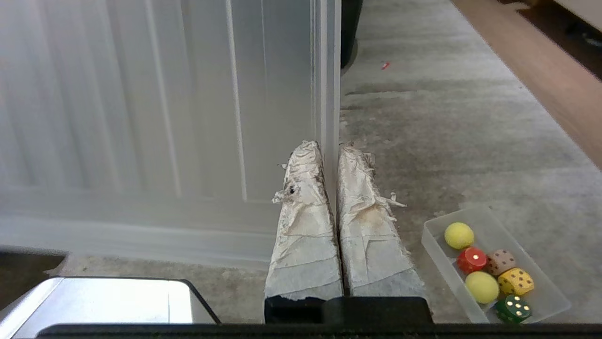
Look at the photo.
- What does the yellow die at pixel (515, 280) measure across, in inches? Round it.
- My estimate is 3 inches.
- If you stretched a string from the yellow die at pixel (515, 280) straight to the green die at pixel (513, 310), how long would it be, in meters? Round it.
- approx 0.06 meters
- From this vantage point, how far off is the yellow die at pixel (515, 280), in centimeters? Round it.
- The depth is 65 centimeters.
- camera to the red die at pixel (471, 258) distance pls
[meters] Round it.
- I'd estimate 0.69 meters.
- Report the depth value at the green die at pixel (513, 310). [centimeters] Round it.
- Estimated at 62 centimeters.
